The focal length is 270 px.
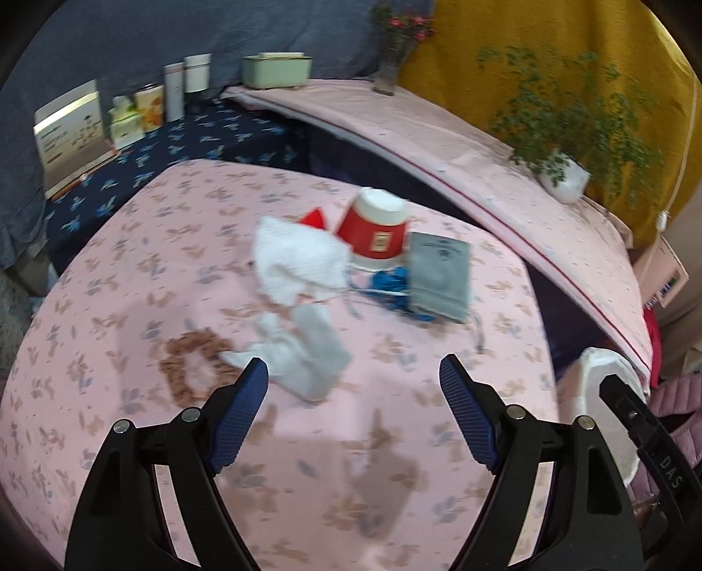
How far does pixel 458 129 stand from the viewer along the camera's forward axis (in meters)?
0.748

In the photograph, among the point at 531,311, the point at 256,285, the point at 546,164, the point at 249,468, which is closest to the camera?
the point at 249,468

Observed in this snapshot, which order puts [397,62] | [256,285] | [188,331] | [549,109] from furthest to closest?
1. [397,62]
2. [549,109]
3. [256,285]
4. [188,331]

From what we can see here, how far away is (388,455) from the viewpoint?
187mm

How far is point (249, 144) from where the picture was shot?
54.5 cm

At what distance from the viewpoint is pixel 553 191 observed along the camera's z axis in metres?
0.591

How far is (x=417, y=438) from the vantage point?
20.0cm

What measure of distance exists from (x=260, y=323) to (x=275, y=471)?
13.2 cm

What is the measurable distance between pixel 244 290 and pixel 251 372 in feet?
0.573

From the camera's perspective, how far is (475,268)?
356 mm

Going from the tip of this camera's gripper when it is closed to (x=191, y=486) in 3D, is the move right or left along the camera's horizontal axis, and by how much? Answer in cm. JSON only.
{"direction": "left", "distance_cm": 3.9}

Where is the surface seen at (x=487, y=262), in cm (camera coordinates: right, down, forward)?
(20.5, -3.4, 37.3)

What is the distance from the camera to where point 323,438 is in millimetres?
187

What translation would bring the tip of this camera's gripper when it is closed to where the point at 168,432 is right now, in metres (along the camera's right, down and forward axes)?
(-0.055, 0.010, -0.072)

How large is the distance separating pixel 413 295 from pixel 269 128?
1.949 ft

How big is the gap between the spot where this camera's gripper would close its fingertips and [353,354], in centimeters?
11.4

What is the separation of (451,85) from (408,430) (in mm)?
1186

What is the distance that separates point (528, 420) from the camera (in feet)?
0.212

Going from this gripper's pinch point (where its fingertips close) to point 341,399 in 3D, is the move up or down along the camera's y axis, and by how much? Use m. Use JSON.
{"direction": "down", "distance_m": 0.060}

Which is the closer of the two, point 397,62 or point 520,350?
point 520,350

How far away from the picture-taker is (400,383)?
0.230 metres

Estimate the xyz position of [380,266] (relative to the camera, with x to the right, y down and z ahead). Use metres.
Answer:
(0.033, -0.021, 0.306)

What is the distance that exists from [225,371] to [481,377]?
0.810 ft

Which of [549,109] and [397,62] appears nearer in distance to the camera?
[549,109]

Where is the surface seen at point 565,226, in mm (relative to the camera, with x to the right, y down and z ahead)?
(518, -142, 492)

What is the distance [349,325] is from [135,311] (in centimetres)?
22.8

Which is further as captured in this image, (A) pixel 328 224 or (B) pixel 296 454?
(A) pixel 328 224
